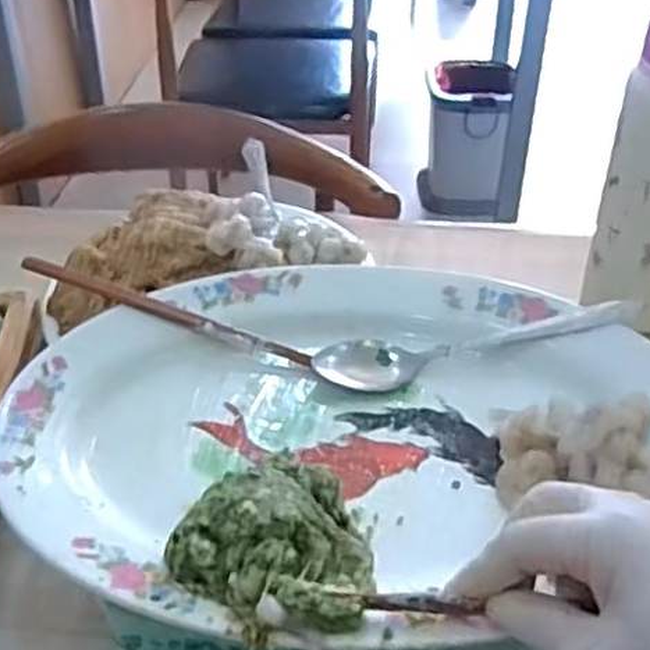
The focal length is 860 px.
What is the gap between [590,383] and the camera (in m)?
0.460

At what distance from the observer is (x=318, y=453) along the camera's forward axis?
44.2cm

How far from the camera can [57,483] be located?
0.407 m

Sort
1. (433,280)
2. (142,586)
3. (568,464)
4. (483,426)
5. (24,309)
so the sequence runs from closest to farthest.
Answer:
(142,586)
(568,464)
(483,426)
(433,280)
(24,309)

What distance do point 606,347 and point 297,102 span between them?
1443mm

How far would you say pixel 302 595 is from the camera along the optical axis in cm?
33.4

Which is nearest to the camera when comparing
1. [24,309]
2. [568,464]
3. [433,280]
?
[568,464]

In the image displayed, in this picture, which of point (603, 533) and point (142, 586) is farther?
point (142, 586)

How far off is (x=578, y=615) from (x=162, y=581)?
0.164 metres

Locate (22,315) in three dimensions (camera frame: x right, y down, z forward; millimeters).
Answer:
(-217, -7, 605)

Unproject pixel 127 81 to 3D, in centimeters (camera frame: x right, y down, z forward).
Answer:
(-66.0, -81.4, 279.6)

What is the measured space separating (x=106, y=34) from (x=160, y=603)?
2.600m

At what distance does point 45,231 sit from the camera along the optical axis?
80.8cm

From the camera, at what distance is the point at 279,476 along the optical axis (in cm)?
39.1

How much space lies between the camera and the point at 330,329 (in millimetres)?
500

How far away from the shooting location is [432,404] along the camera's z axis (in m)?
0.469

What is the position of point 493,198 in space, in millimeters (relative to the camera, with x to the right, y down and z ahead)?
(397, -300, 2040)

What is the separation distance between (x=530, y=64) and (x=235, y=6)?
96.6 cm

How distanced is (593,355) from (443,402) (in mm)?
85

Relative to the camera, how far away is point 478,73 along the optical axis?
6.815ft

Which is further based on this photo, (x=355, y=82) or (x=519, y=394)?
(x=355, y=82)

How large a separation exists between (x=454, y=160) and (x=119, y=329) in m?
1.735

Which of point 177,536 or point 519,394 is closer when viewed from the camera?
point 177,536
